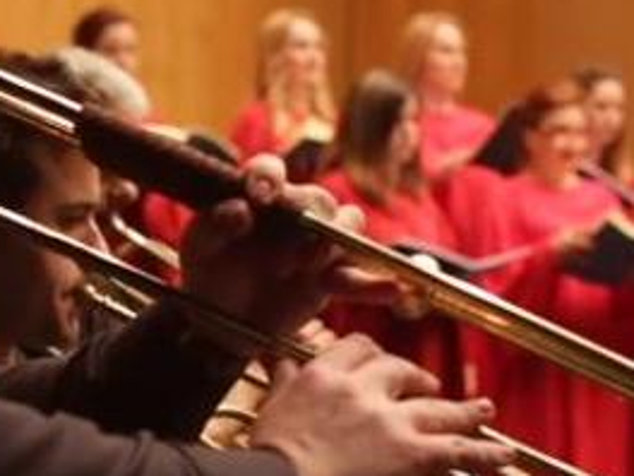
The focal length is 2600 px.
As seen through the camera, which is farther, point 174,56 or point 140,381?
point 174,56

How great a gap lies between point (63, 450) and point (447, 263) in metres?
4.38

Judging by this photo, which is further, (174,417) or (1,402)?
(174,417)

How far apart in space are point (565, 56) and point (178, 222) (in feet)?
17.8

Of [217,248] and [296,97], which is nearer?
[217,248]

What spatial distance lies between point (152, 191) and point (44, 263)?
90cm

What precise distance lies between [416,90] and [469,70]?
3.07 metres

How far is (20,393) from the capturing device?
2.05m

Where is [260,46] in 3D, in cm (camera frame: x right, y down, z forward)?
(-16, -55, 754)

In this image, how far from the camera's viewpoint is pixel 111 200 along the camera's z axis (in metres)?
3.19

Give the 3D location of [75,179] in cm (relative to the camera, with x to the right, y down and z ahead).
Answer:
(-25, -6, 271)

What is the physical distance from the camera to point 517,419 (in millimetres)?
6762

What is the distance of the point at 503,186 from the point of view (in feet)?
23.3

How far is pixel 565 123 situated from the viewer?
7149 mm

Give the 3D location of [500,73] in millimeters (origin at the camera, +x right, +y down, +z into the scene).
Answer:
(777, -696, 11004)

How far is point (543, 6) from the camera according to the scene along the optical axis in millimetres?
11098

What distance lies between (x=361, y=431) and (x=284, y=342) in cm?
25

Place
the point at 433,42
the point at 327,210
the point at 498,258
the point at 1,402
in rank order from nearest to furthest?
the point at 1,402
the point at 327,210
the point at 498,258
the point at 433,42

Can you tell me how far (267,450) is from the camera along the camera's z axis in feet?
5.26

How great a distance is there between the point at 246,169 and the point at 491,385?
495 cm

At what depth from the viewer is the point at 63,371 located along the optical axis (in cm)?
202

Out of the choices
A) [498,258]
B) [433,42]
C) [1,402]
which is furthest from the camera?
[433,42]

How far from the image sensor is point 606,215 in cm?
703
